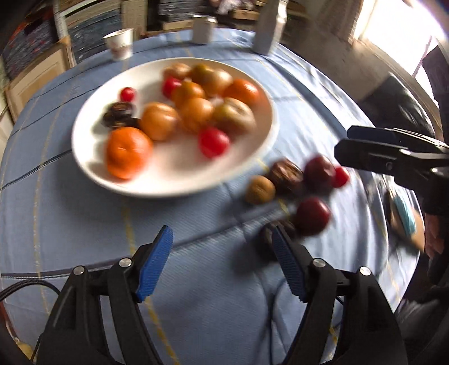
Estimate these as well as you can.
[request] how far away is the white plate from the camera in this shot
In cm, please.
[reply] The white plate sits 16.7 cm from the camera.
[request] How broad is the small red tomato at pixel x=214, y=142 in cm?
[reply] The breadth of the small red tomato at pixel x=214, y=142 is about 2.8 cm.
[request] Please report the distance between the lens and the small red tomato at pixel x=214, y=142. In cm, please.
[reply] The range from the camera to the small red tomato at pixel x=214, y=142 is 15.8 cm.
